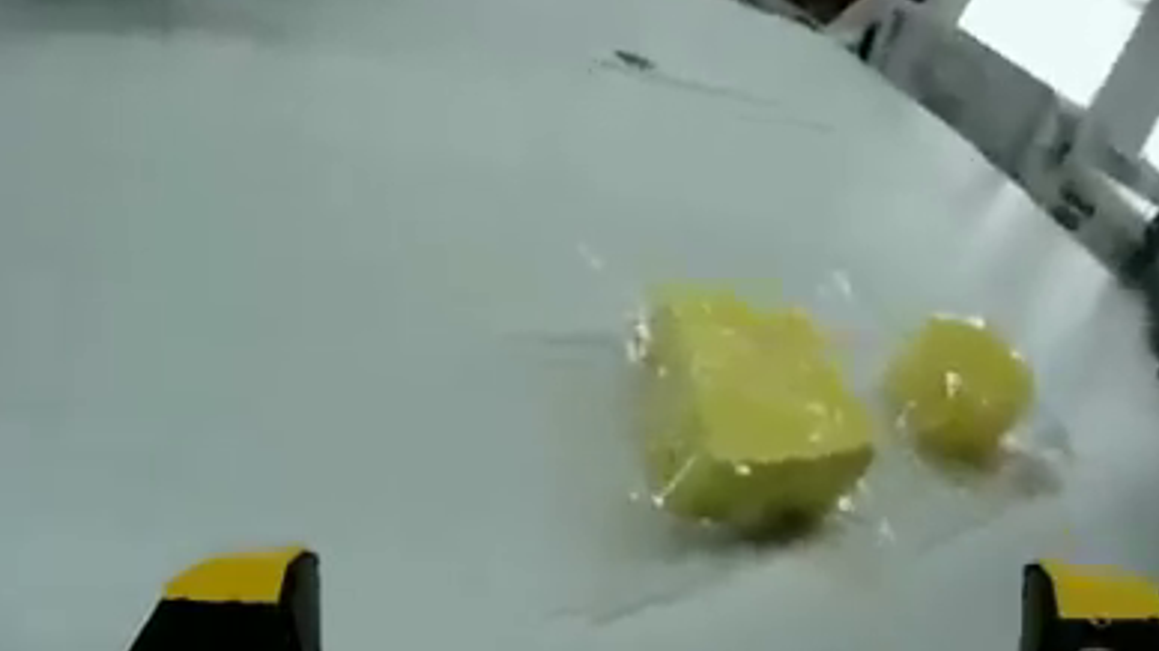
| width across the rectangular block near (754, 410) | 8.3cm |
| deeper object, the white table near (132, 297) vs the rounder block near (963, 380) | the rounder block |
